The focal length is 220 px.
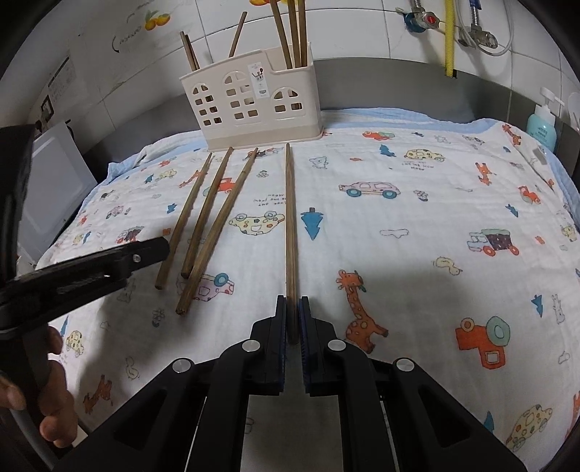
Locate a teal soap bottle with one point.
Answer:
(542, 124)

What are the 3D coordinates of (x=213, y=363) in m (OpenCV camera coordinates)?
(-0.028, 0.044, 0.072)

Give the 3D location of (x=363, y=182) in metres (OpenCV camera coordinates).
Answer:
(0.071, -0.062, 0.201)

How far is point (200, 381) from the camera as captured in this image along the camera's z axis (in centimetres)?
6.3

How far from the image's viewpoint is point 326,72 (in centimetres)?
29.6

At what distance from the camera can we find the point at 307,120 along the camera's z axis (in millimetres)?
267

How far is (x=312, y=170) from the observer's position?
8.96 inches

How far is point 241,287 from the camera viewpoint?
5.82 inches

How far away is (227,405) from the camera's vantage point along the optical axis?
0.163 feet

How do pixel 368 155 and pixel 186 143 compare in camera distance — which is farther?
pixel 186 143

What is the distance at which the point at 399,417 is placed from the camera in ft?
0.157

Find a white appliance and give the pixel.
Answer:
[54,189]

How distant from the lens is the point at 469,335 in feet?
0.300

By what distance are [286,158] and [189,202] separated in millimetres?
124

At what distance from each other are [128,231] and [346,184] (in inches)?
10.47

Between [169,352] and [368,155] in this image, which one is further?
[368,155]

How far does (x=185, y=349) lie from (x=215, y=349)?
0.91 inches

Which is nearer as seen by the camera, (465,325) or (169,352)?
(465,325)

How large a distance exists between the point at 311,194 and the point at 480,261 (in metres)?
0.156
